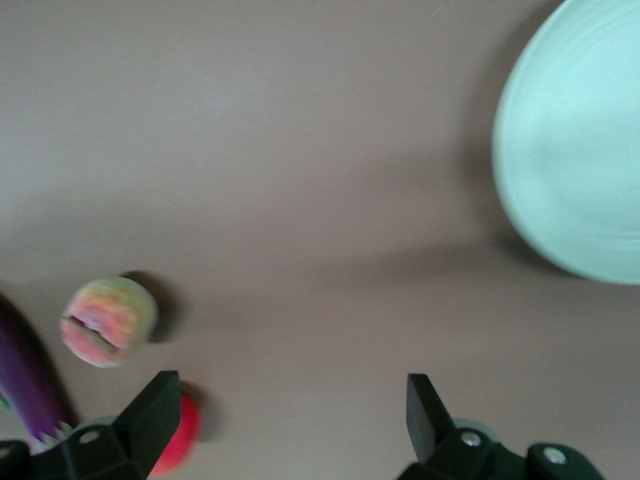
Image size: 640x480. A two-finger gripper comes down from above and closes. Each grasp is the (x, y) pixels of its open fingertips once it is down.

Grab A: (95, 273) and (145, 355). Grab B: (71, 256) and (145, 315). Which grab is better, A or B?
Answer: A

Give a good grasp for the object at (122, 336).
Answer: [[81, 279], [147, 354]]

